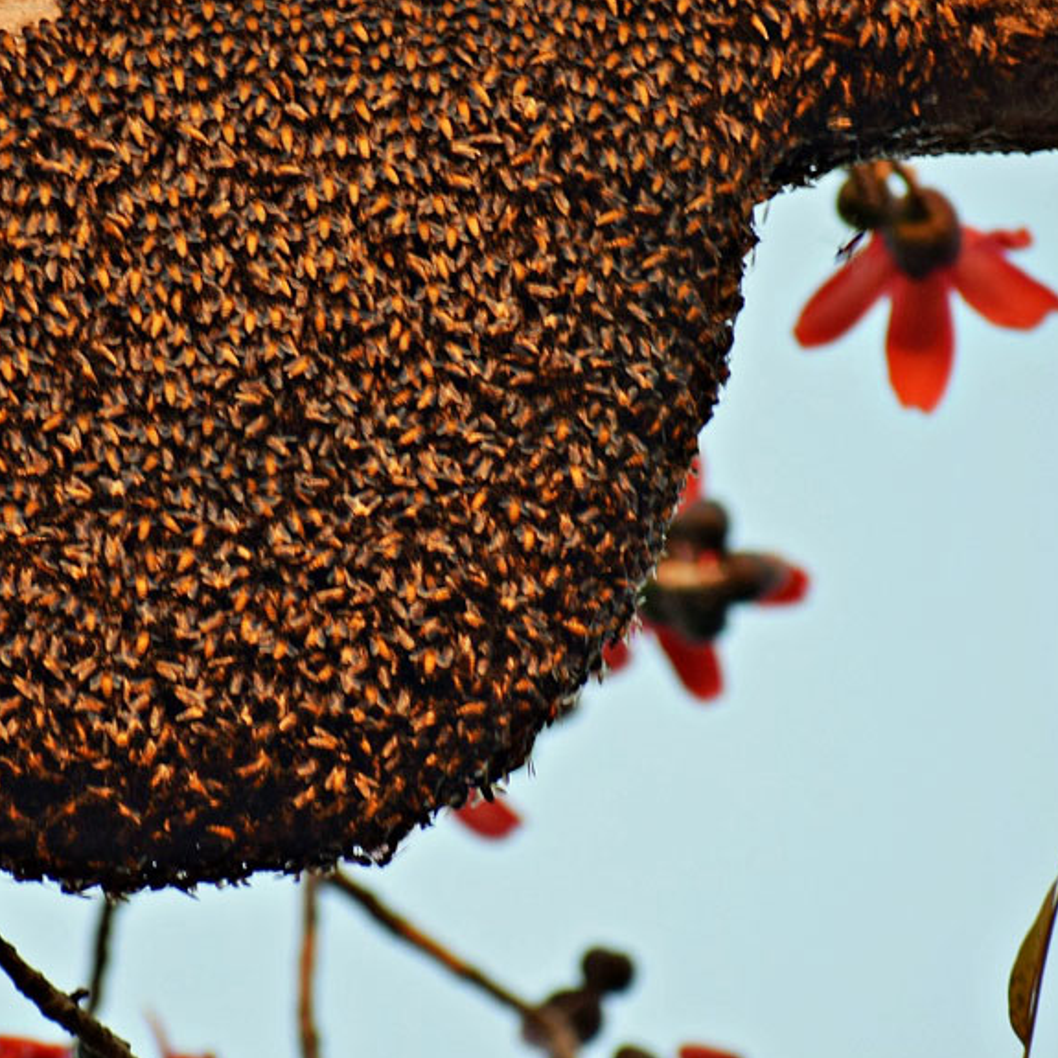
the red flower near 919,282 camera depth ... 160.6 centimetres
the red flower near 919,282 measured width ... 9.5 centimetres
